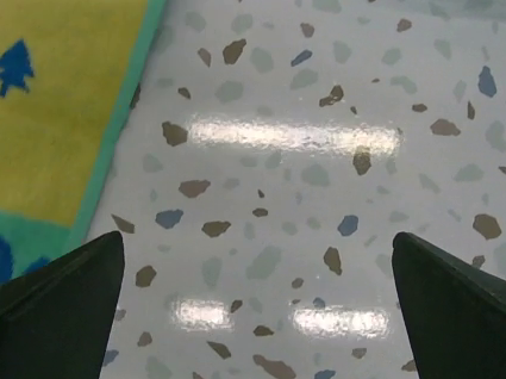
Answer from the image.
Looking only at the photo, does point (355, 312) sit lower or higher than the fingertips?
In the photo, point (355, 312) appears lower than the fingertips.
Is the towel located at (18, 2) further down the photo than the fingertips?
No.
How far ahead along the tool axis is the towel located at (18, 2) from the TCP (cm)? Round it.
Estimated 21 centimetres.
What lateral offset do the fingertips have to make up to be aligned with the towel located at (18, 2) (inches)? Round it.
Looks like 6 inches left.
